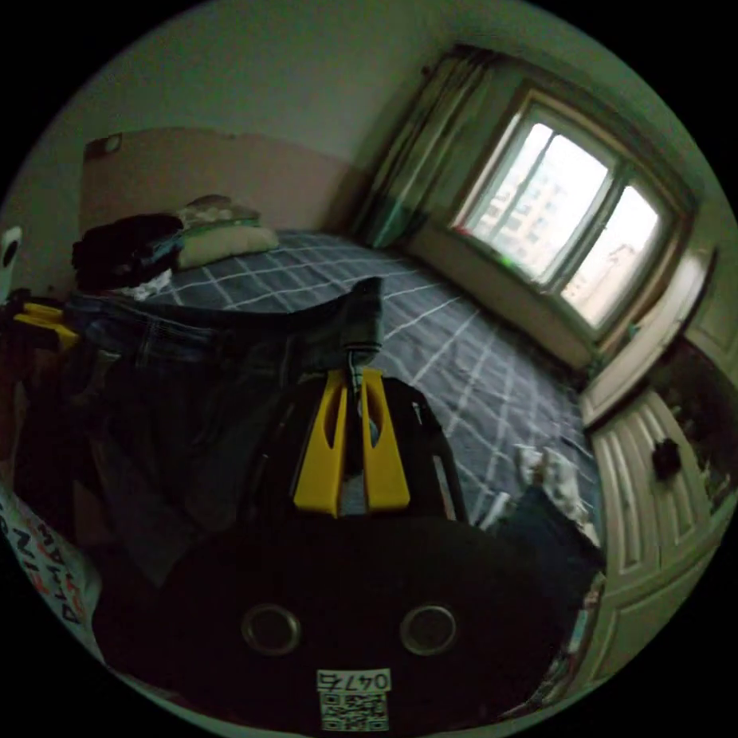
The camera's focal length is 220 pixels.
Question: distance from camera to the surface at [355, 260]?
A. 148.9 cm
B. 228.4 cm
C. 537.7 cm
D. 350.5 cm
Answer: A. 148.9 cm

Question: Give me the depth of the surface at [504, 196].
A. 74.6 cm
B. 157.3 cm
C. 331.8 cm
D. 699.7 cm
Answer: B. 157.3 cm

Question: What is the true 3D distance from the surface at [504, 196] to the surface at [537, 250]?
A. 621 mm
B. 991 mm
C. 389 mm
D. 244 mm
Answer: A. 621 mm

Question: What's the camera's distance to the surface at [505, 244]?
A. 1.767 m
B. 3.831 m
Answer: A. 1.767 m

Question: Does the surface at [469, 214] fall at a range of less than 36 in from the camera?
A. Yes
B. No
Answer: B. No

